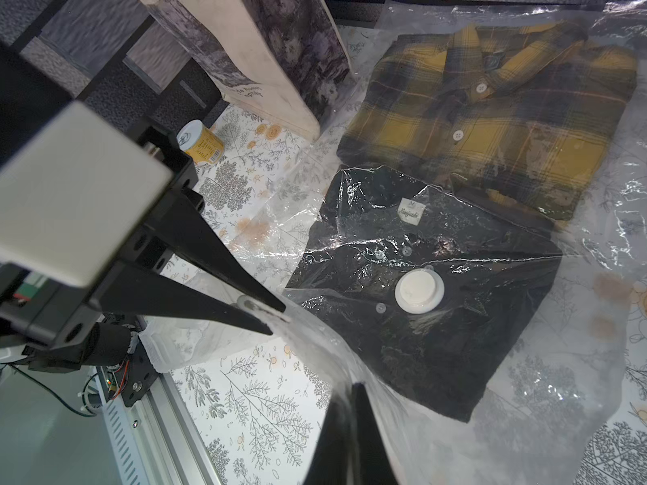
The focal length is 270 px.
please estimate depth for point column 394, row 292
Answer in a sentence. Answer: The depth of point column 394, row 292 is 30 centimetres.
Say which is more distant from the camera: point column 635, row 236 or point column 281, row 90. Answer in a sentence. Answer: Of point column 635, row 236 and point column 281, row 90, the more remote from the camera is point column 281, row 90.
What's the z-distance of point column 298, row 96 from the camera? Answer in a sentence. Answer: Point column 298, row 96 is at a depth of 44 centimetres.
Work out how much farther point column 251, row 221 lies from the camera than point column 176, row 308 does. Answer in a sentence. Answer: How much farther point column 251, row 221 is than point column 176, row 308 from the camera: 37 centimetres.
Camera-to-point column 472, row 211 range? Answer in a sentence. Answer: In camera coordinates, point column 472, row 211 has a depth of 29 centimetres.
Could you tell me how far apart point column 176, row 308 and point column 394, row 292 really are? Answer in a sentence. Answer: The distance from point column 176, row 308 to point column 394, row 292 is 22 centimetres.
